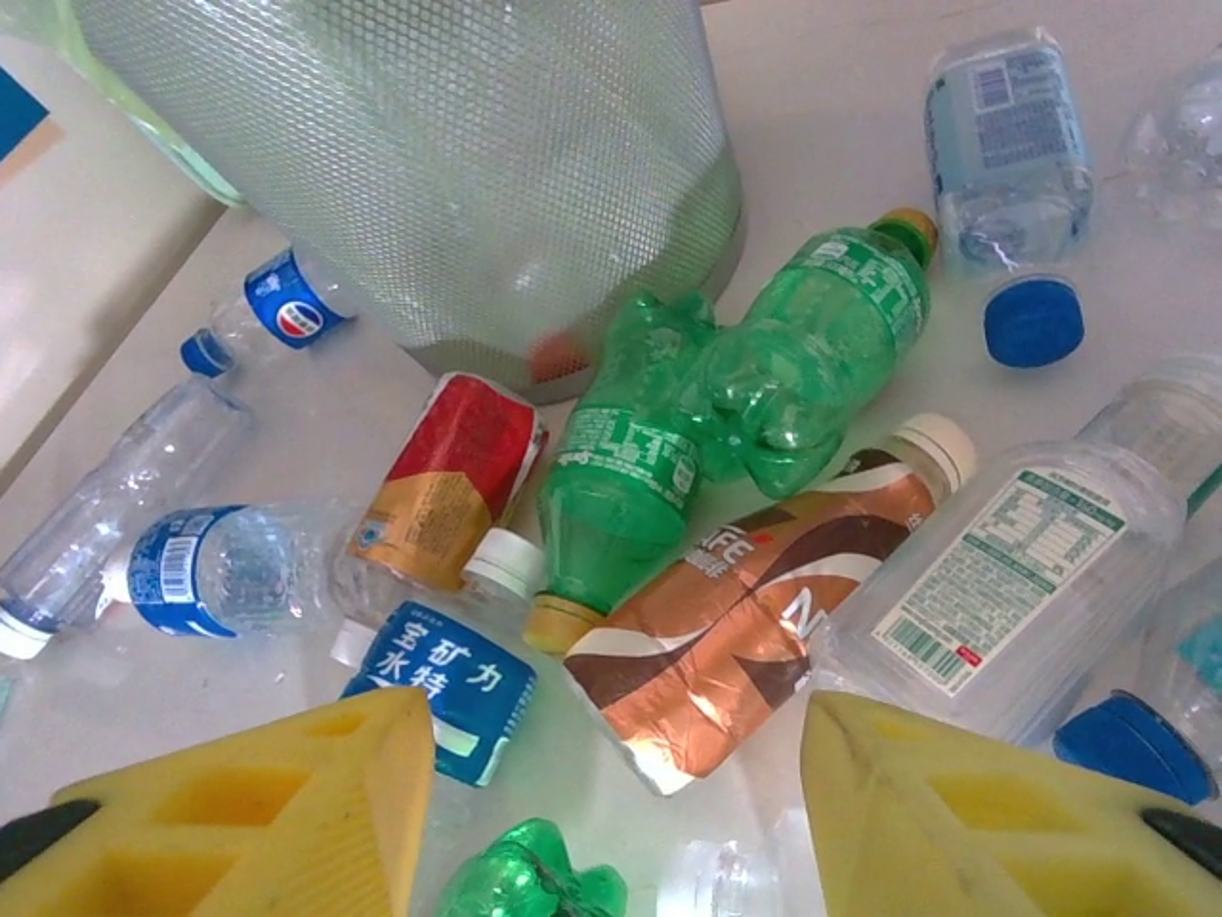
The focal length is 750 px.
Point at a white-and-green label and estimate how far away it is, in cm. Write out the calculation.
Location: (1012, 574)
Opposite edges: (962, 536), (1039, 613)
Apparent size = sqrt((1039 - 962)**2 + (613 - 536)**2) = 109 px
Actual size ~ 2.8 cm
Depth = focal length * actual size / apparent size = 750 * 2.8 / 109 = 19.3 cm
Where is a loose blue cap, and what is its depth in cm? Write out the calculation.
Location: (1035, 319)
Opposite edges: (1033, 279), (1033, 367)
Apparent size = 367 - 279 = 88 px
Actual size ~ 3.3 cm
Depth = focal length * actual size / apparent size = 750 * 3.3 / 88 = 28.1 cm
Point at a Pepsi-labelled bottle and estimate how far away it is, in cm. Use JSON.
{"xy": [287, 316], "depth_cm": 47.3}
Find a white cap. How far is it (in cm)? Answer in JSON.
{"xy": [506, 560], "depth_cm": 29.3}
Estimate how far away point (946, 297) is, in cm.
33.0
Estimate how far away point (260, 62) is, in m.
0.236
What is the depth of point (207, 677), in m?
0.381
